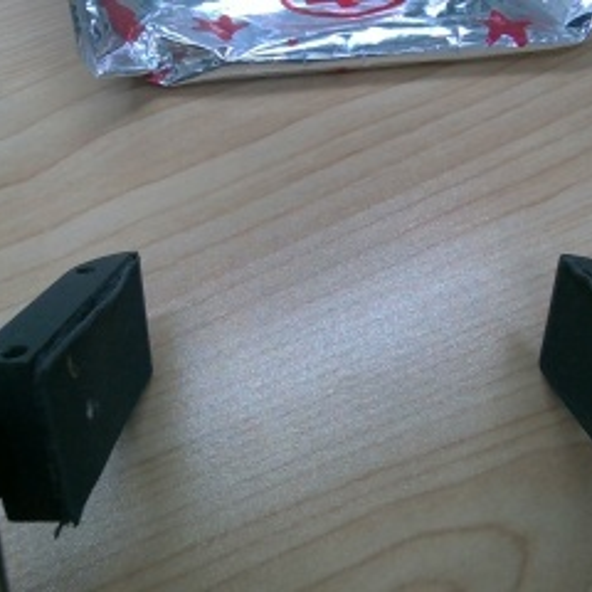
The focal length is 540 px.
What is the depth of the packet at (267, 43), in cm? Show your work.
True size ≈ 12.2 cm
Endpoints: (77, 43), (580, 43)
Apparent size = 580 − 77 = 503 px
Distance = focal length × true size ÷ apparent size = 540 × 12.2 ÷ 503 = 13.1 cm
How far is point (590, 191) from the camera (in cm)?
12.4
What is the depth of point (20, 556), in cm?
9.0
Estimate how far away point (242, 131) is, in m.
0.129
